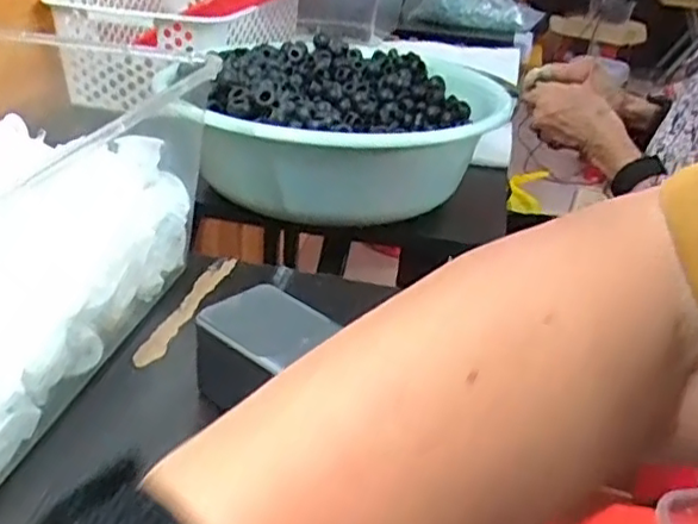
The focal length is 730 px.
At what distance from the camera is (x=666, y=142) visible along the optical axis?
766 millimetres

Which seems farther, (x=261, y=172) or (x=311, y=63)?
(x=311, y=63)

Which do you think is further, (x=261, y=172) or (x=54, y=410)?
(x=261, y=172)

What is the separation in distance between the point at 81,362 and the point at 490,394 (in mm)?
294

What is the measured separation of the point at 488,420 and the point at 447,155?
0.393 metres

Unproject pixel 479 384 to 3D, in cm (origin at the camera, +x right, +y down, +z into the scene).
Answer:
(2.9, 2.7, 16.2)

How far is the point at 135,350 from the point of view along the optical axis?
0.429m

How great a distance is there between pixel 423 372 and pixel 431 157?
1.274ft

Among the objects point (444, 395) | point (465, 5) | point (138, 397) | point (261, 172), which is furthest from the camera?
point (465, 5)

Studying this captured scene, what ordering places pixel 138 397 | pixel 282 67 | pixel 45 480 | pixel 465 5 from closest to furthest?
pixel 45 480 → pixel 138 397 → pixel 282 67 → pixel 465 5

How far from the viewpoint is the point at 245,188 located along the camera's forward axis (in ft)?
1.859

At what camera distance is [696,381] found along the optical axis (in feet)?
0.652

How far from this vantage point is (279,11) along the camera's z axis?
847 mm

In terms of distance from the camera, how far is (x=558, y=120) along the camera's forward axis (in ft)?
2.637

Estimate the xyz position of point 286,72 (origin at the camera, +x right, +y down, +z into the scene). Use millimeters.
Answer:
(-58, -177, 678)

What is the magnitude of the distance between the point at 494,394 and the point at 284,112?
0.393 meters

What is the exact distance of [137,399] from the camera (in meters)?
0.403

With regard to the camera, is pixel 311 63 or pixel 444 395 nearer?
pixel 444 395

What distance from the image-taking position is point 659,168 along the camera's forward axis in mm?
741

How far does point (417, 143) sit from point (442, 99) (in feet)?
0.643

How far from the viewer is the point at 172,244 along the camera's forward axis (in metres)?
0.489

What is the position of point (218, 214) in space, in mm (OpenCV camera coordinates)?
(-114, -41, 640)

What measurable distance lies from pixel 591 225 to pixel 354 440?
94 millimetres
